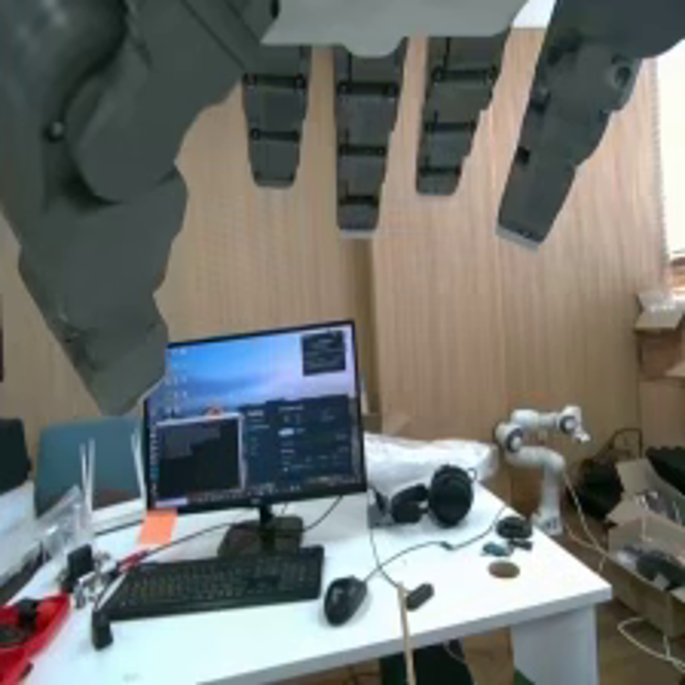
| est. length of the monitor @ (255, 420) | 53.1 cm |
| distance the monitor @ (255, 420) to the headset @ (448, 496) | 49.0 cm |
